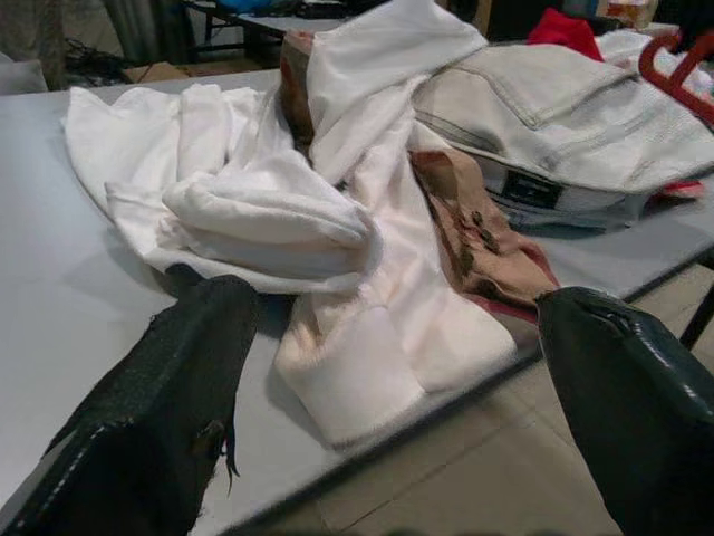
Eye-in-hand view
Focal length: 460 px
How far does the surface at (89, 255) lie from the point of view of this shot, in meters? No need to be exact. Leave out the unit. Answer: 0.30
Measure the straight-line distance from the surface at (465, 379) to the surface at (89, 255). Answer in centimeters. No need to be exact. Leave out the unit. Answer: 25
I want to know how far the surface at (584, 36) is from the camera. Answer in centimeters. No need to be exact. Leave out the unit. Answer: 56
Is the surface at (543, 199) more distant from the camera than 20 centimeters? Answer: Yes
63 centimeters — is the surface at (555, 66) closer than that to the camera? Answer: Yes
